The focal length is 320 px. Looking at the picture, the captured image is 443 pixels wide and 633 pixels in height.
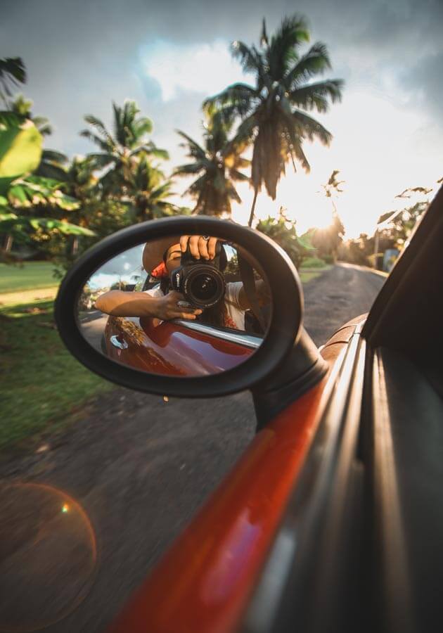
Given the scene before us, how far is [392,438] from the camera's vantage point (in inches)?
29.6

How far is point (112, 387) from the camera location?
14.2 ft

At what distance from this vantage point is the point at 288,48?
21.4 meters

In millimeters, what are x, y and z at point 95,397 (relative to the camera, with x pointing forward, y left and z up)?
(3965, 1542, -998)

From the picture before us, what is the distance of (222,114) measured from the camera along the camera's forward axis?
22.7 metres

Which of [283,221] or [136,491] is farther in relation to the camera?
[283,221]

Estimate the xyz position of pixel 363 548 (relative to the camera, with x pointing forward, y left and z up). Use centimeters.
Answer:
(51, -23, -37)

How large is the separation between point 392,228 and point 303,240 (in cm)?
181

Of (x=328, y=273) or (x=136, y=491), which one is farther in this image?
(x=328, y=273)

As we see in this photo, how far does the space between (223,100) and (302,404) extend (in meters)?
26.4

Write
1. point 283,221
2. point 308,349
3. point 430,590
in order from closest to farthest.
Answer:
point 430,590, point 308,349, point 283,221

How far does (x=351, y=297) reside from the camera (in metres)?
13.5

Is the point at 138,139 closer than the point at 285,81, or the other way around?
the point at 285,81

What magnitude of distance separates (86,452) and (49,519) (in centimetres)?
76

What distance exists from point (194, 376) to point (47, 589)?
1378mm

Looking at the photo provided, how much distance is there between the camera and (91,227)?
19953 millimetres

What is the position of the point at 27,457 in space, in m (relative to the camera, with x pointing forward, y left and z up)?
(2.68, 1.61, -1.17)

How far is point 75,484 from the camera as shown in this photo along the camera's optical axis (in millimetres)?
2311

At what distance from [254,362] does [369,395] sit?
1.19ft

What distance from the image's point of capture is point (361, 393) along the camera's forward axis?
0.99 m

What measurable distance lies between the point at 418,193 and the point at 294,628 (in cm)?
122

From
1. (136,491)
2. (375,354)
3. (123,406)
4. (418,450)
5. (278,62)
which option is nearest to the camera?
(418,450)

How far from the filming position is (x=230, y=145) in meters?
23.7
